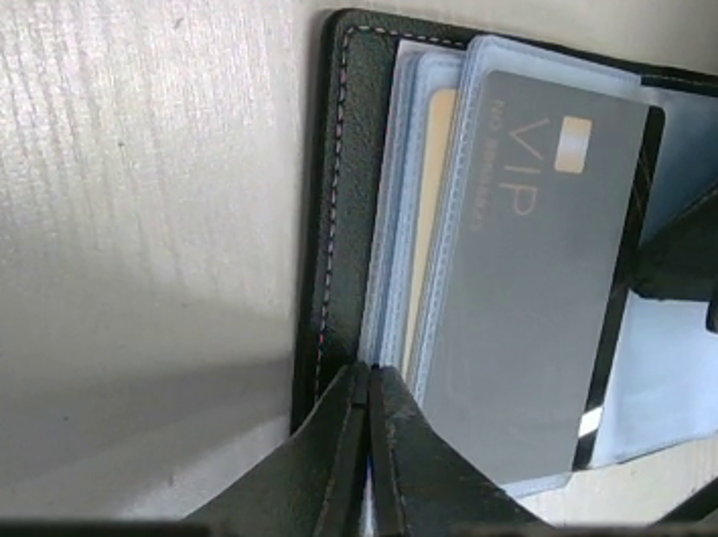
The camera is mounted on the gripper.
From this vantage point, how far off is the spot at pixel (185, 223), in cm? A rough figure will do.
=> 13 cm
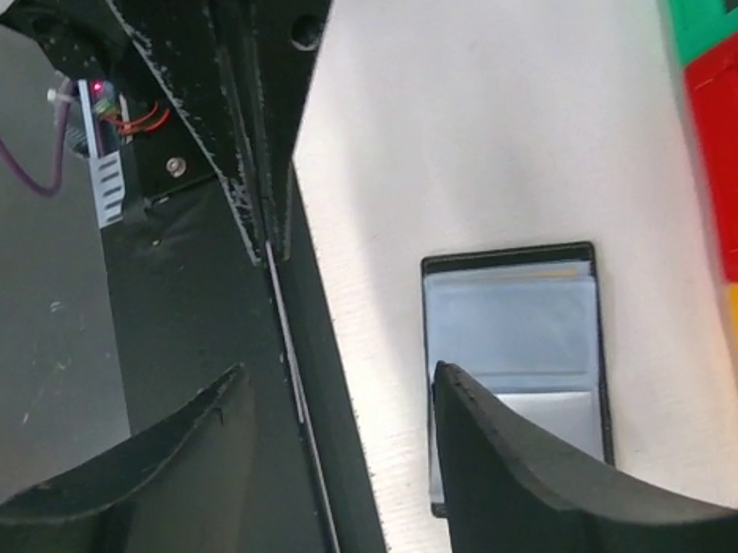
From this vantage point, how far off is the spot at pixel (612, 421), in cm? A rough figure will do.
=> 35 cm
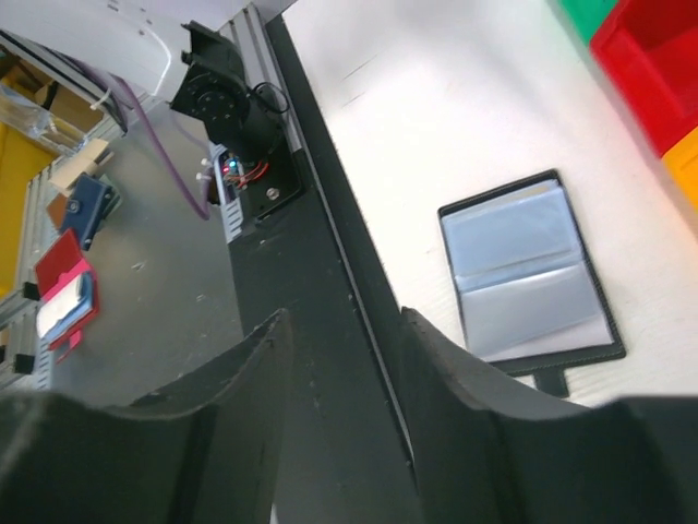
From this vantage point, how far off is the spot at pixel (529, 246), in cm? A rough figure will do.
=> 33 cm
